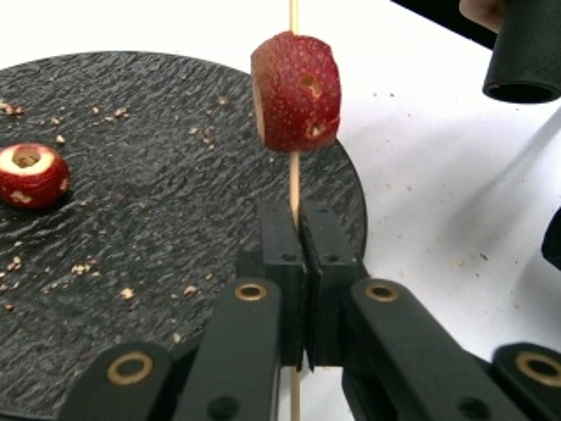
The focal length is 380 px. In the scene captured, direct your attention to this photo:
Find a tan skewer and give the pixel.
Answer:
(295,185)

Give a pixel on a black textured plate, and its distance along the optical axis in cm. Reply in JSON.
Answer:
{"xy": [146, 176], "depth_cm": 18.2}

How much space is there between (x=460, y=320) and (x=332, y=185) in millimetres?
84

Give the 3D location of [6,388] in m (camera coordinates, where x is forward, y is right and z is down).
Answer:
(0.101, -0.077, 0.050)

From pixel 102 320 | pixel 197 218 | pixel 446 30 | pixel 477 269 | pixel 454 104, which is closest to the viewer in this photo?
pixel 102 320

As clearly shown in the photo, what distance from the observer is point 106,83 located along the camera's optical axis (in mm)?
214

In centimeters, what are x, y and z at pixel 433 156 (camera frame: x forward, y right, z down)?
(26.0, 10.1, -3.6)

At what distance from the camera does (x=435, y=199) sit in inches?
9.08

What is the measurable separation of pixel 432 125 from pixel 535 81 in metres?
0.164

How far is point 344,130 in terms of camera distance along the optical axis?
0.261m

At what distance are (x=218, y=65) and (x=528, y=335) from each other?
22.0cm

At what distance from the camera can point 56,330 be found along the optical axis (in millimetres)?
121

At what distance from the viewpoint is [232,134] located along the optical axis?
214 millimetres

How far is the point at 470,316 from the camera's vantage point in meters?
0.179

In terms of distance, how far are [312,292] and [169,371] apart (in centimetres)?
3.4

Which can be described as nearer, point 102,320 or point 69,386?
point 69,386

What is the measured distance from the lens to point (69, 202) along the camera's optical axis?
16.2cm

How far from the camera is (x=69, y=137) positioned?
0.612 ft

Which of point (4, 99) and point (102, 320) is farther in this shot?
point (4, 99)
